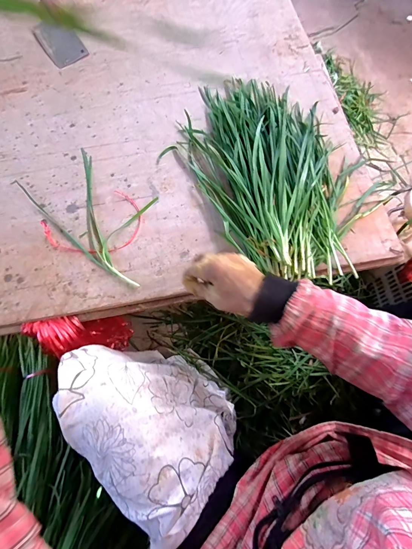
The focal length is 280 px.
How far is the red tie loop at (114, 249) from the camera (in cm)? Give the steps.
Edges: (50, 245), (139, 208)
Real size ≈ 17.6 cm
Size in the image = √((139 - 50)² + (245 - 208)²) = 96 px
Distance = focal length · real size / size in the image = 280 · 17.6 / 96 = 51.3 cm
